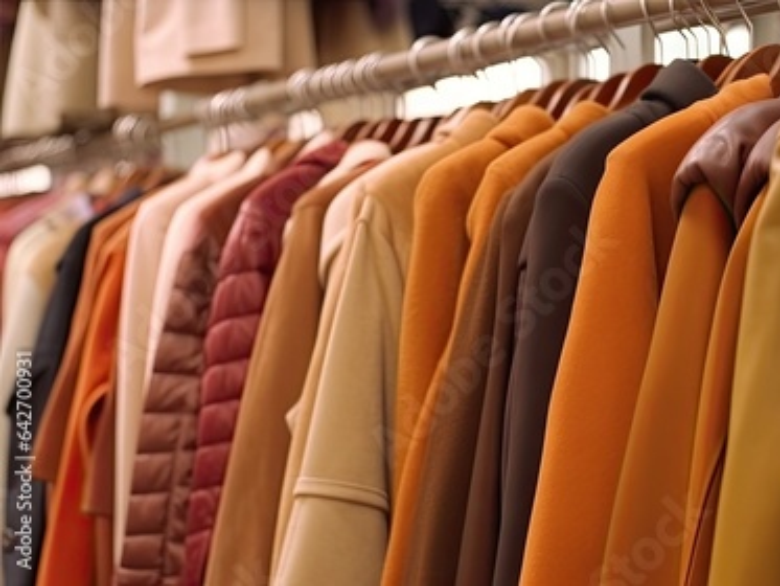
Query: distance from camera to the point at <755, 306>?
Result: It's roughly 2.64 meters from the lens.
Query: Judging by depth only, is the cream colored garment at pixel <143, 317> nearer to the viewer than the jacket at pixel <329, 308>?
Result: No.
Query: Where along the depth axis is the point at <346, 381>, counting from the camera?
Result: The depth is 3.30 meters.
